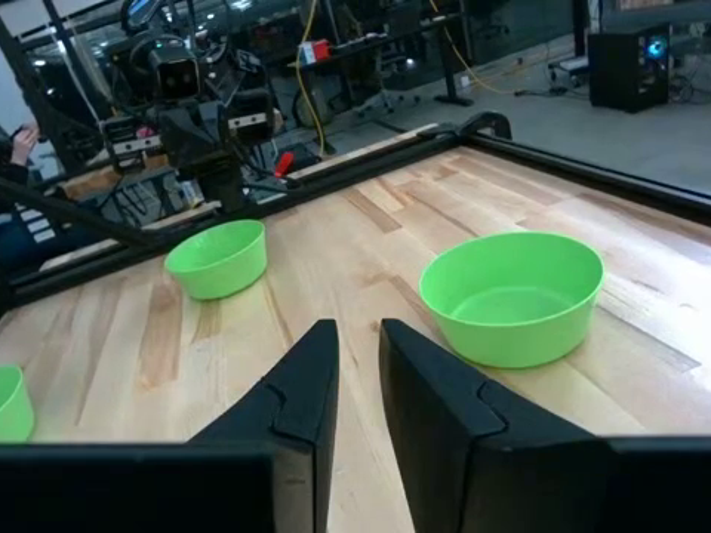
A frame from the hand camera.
Q: Of the spot at (280, 216) and the spot at (448, 203), which one is farther from the camera? Return JSON.
A: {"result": "spot at (280, 216)"}
Q: How far is the spot at (442, 364) from me, looking through this camera, in millimetres? Return JSON.
A: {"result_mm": 83}
Q: Report the point-to-point distance between the spot at (126, 458) and the spot at (566, 197). In millimetres, please. Return JSON.
A: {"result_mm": 542}
